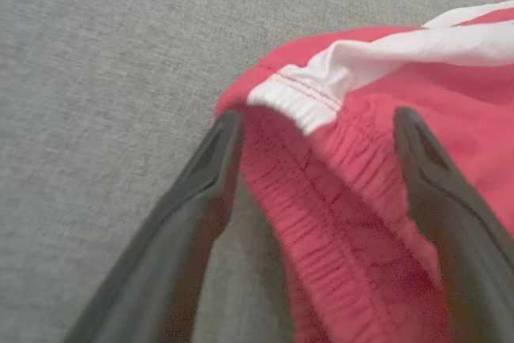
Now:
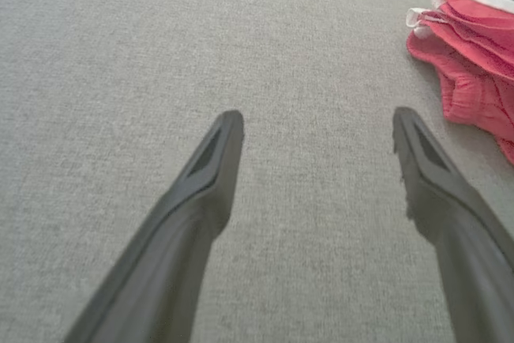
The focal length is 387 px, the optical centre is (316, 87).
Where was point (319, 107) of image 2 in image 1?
hidden
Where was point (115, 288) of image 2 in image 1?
on the gripper
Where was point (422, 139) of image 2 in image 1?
on the gripper
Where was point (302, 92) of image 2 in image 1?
hidden
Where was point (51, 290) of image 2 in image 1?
out of view
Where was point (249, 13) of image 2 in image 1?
out of view
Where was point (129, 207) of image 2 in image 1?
out of view
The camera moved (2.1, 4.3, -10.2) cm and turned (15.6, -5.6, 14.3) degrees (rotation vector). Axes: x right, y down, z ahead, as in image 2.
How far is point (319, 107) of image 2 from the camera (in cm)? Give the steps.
Match in image 1: hidden, so can't triangulate
Depth ≈ 24.1 cm
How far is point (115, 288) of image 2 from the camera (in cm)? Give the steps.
Match in image 1: it moves with the camera, so can't triangulate
Depth ≈ 5.9 cm
